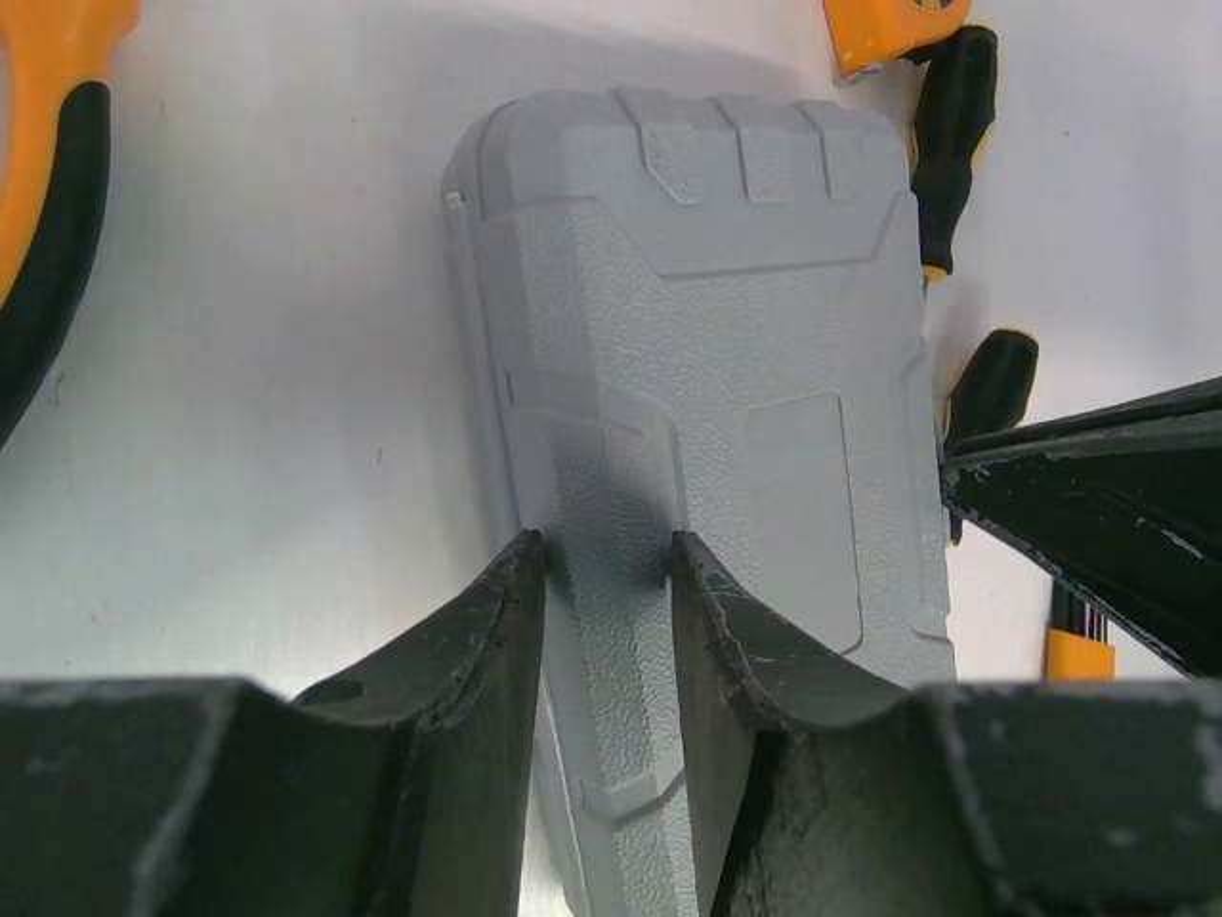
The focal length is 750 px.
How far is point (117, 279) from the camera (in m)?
0.14
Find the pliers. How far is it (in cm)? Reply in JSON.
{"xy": [62, 42], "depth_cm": 11.7}
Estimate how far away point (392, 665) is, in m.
0.08
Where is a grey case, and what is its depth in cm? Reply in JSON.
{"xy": [690, 276], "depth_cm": 15.0}
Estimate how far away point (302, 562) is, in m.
0.16
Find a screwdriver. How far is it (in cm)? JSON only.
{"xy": [990, 396], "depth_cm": 26.5}
